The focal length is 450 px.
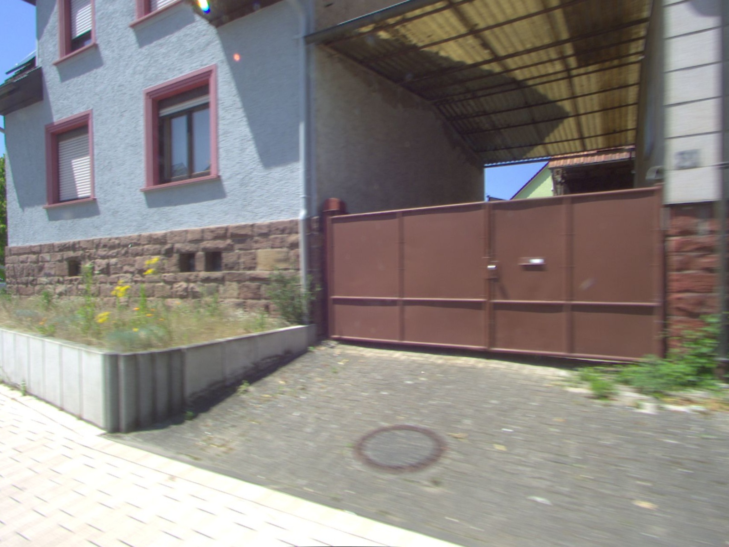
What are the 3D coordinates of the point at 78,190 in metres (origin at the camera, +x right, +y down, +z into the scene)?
(-6.14, -1.72, 9.33)

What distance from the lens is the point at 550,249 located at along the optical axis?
4730 mm

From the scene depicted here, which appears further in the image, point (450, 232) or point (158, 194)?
point (158, 194)

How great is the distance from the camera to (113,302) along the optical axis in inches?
330

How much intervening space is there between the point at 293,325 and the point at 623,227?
12.8ft

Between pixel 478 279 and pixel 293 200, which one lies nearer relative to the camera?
pixel 478 279

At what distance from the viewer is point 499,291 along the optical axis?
495cm

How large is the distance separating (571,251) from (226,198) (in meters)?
4.94

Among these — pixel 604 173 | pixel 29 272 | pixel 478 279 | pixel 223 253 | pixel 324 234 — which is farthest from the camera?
pixel 604 173

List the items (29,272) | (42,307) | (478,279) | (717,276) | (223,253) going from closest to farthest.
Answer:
(717,276), (478,279), (223,253), (42,307), (29,272)

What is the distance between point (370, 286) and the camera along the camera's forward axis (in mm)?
5768

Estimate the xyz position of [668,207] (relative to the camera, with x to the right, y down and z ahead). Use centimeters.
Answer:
(284, -59, 435)

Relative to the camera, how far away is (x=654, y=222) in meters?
4.33

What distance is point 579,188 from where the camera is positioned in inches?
648

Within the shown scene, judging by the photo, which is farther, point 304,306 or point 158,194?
point 158,194

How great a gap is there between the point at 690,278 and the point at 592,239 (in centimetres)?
85

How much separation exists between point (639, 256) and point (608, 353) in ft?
3.06

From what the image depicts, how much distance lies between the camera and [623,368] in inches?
177

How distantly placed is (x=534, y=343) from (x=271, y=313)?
3553 millimetres

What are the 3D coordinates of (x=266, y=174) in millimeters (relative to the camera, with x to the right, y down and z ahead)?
(-1464, -1409, 6596)

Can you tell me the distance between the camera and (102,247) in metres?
8.60

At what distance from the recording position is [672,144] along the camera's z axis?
4.22 meters

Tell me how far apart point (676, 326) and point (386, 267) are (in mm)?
2989
